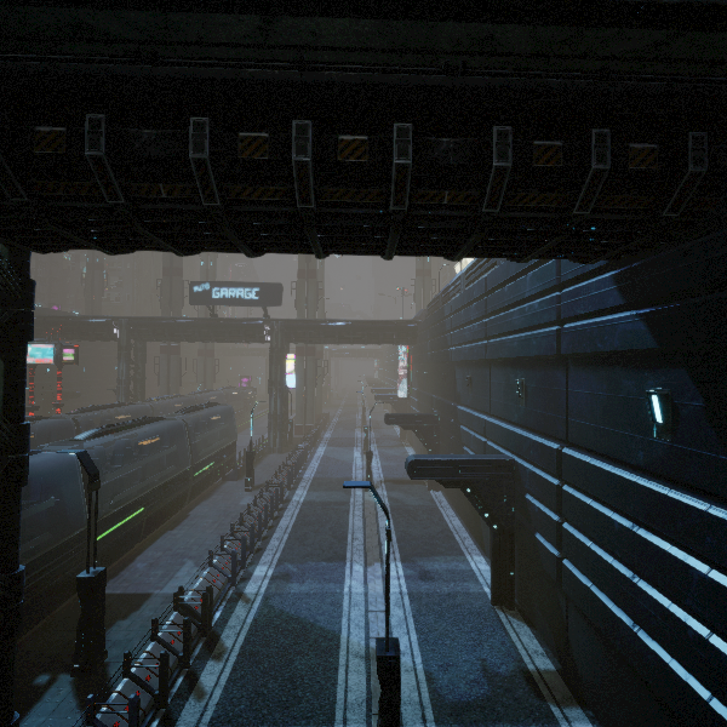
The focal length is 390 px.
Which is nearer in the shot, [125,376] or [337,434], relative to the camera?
[125,376]

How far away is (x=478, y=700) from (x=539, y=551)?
156 inches

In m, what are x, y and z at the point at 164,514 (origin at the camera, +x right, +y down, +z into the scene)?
(-9.90, 7.47, 19.65)

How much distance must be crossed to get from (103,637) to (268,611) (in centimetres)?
448

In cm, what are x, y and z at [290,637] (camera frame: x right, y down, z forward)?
(-213, 801, 1156)

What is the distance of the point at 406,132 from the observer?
5.07 metres

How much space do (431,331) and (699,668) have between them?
2346 cm

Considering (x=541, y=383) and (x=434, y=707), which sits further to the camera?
(x=541, y=383)

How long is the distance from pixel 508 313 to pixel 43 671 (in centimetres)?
1689

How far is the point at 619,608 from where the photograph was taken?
786cm

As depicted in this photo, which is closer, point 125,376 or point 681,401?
point 681,401

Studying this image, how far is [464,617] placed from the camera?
41.0ft

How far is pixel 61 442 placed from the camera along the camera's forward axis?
75.2 ft

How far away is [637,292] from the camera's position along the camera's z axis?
23.7 feet

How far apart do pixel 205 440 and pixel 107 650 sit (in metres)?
18.8

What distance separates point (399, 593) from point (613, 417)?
980 centimetres

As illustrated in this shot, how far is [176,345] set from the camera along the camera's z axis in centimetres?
4496

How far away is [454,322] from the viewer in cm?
2138

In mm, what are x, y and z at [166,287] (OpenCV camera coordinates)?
(-22680, -8827, 45033)

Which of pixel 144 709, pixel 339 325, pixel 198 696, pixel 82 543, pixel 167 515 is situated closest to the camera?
pixel 144 709

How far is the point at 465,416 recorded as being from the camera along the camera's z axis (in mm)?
19039

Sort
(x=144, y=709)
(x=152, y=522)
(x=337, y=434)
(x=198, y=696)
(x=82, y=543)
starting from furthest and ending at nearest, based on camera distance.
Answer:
(x=337, y=434), (x=152, y=522), (x=82, y=543), (x=198, y=696), (x=144, y=709)

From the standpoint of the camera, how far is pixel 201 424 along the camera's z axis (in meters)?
25.1
